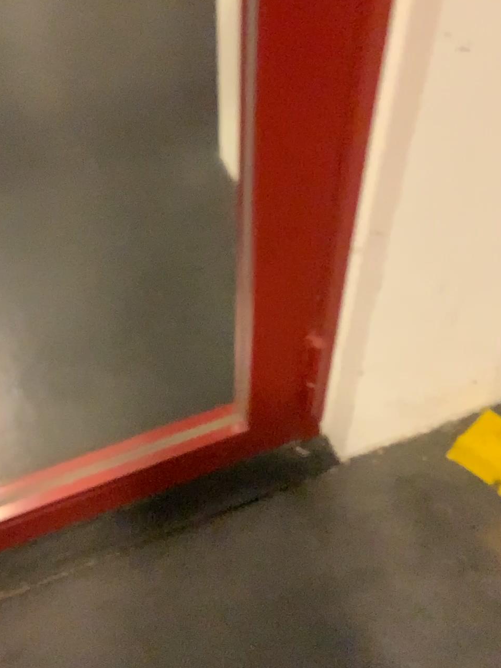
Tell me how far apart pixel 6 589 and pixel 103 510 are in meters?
0.18

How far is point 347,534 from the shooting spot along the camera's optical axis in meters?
1.31

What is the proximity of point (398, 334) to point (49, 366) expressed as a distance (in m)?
0.65

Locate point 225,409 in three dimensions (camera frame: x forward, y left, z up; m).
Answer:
(1.32, 0.04, -0.12)

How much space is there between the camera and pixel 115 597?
4.08 ft

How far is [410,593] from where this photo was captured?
1.25m

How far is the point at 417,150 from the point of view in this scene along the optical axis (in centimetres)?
86

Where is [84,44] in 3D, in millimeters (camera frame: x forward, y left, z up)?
(2060, 413, 719)

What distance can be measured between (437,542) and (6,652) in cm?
64

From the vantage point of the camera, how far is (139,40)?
2.07 metres

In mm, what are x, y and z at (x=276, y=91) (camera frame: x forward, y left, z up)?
(796, -25, 232)

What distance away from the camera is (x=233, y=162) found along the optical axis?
139 centimetres

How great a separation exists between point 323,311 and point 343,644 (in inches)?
18.6

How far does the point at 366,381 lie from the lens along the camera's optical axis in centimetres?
123

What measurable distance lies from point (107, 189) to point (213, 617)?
0.91 meters

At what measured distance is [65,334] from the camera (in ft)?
5.01

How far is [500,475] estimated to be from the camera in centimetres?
134
